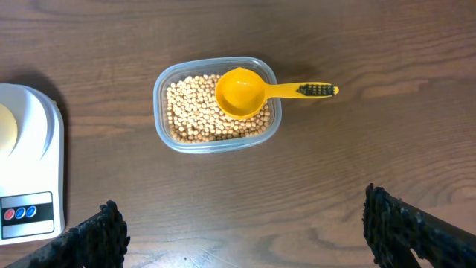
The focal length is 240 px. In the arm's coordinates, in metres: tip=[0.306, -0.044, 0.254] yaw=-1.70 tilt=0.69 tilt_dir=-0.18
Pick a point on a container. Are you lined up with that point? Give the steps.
Container: at (210, 66)
Where the gripper would land if it went straight down: (227, 203)
Error right in the picture: about -0.027 m
Error up in the picture: about 0.176 m
Picture right, in the arm's axes = (cos(yaw), sin(yaw)) = (cos(-1.70), sin(-1.70)) = (-0.129, -0.992)
Picture up, in the arm's axes = (-sin(yaw), cos(yaw)) = (0.992, -0.129)
Move = error right * picture right + error up * picture up = -0.027 * (-0.129, -0.992) + 0.176 * (0.992, -0.129) = (0.178, 0.004) m
Goal = tip + move = (0.306, -0.044) + (0.178, 0.004) = (0.484, -0.040) m
Distance to move = sqrt(0.178^2 + 0.004^2) = 0.178 m
Lined up (within 0.02 m)? 0.178 >= 0.02, so no
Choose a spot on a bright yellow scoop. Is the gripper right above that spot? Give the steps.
Bright yellow scoop: at (243, 92)
Where the gripper would land if it went straight down: (227, 203)
Error right in the picture: about 0.017 m
Error up in the picture: about 0.142 m
Picture right, in the arm's axes = (cos(yaw), sin(yaw)) = (cos(-1.70), sin(-1.70)) = (-0.129, -0.992)
Picture up, in the arm's axes = (-sin(yaw), cos(yaw)) = (0.992, -0.129)
Move = error right * picture right + error up * picture up = 0.017 * (-0.129, -0.992) + 0.142 * (0.992, -0.129) = (0.139, -0.035) m
Goal = tip + move = (0.306, -0.044) + (0.139, -0.035) = (0.445, -0.079) m
Distance to move = sqrt(0.139^2 + (-0.035)^2) = 0.143 m
Lined up (within 0.02 m)? 0.143 >= 0.02, so no
